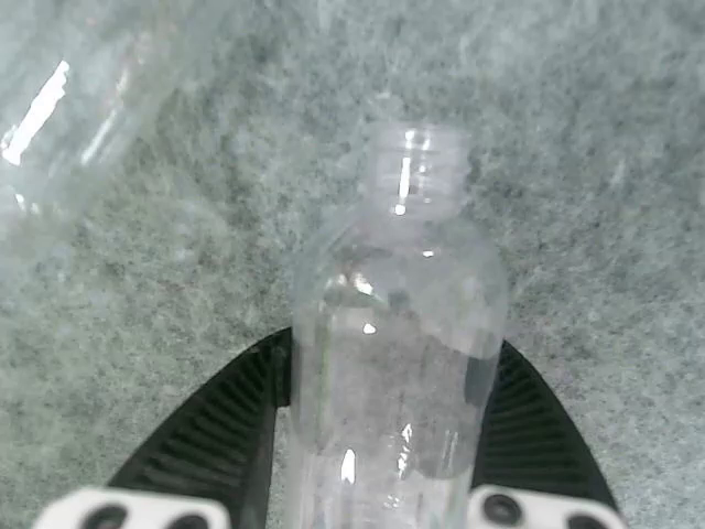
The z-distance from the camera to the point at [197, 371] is 5.5in.
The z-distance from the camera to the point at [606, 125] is 4.6in.
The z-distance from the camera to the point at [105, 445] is 5.8in.
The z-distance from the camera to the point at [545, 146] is 4.7in.
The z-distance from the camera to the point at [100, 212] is 4.8in.
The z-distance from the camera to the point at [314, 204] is 4.8in.
